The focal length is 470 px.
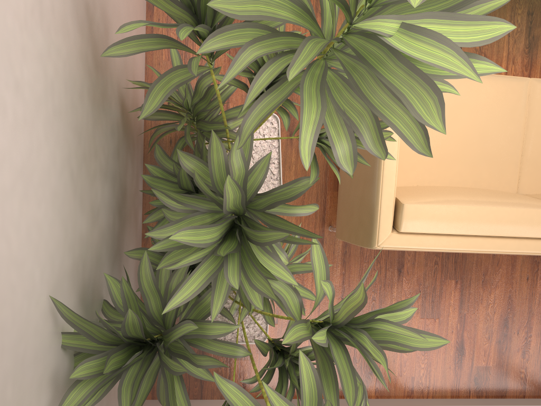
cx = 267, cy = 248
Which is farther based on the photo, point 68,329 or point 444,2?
point 68,329

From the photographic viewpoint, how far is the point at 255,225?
4.75 feet

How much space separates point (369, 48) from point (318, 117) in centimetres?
17

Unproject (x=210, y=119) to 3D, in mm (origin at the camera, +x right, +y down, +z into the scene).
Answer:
(-261, -592, 2138)

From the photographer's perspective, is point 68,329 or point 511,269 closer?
point 68,329

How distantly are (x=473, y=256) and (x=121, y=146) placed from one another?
6.95 ft

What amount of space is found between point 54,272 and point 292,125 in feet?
5.82

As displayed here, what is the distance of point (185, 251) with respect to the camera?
1.40 metres

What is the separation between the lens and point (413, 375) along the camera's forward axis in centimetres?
288

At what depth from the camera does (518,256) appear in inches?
113

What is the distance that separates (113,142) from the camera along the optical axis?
5.95ft

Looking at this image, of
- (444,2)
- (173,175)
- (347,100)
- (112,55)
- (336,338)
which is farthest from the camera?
(173,175)

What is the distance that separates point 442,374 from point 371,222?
1.44 m

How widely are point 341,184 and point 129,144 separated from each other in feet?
3.54

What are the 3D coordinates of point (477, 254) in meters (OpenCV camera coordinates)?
(1.29, 0.03, 2.84)

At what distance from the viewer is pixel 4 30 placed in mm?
868

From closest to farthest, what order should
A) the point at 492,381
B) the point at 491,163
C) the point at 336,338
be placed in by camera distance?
the point at 336,338
the point at 491,163
the point at 492,381

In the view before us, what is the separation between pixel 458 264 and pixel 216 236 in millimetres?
1994

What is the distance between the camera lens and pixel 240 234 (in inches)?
53.5

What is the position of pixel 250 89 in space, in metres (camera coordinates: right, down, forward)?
(-0.03, -0.32, 0.94)

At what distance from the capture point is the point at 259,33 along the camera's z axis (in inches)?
43.2

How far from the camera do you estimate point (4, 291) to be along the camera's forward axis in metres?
0.91

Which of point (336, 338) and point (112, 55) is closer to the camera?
point (112, 55)
